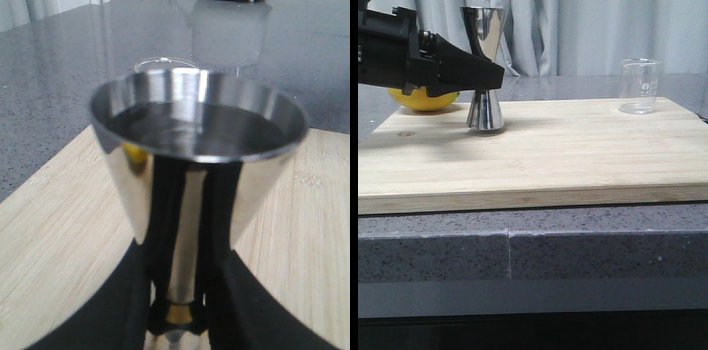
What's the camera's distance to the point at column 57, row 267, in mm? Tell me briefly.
Depth: 197 millimetres.
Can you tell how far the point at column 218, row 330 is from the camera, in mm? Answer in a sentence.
The depth is 71 millimetres.
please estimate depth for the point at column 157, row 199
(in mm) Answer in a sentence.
It's roughly 70 millimetres from the lens.
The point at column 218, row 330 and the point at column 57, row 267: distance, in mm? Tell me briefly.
Estimated: 145 millimetres.
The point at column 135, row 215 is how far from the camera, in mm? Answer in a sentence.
Its depth is about 79 millimetres.
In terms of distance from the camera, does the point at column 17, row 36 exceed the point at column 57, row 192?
Yes.
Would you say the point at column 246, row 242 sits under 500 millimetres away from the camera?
Yes.
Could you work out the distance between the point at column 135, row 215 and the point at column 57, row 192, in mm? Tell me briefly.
Just about 182 millimetres.
